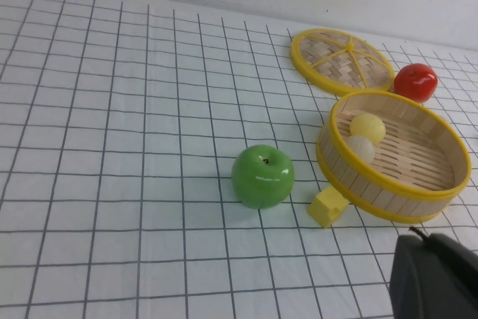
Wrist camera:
Could you tell me the width of the green apple near [263, 166]?
Approximately 7.7 cm
